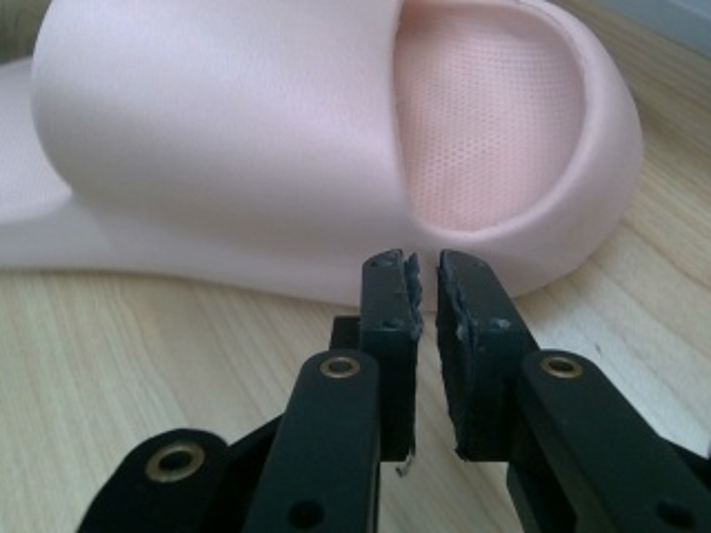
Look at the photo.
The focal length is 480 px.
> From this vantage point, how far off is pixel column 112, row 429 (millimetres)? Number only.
152
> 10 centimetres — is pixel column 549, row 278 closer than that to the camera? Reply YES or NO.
NO
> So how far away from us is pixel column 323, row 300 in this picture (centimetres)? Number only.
14
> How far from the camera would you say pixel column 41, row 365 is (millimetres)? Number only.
169
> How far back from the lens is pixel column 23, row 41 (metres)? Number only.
0.26
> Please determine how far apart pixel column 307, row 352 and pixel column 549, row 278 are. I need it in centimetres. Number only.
7
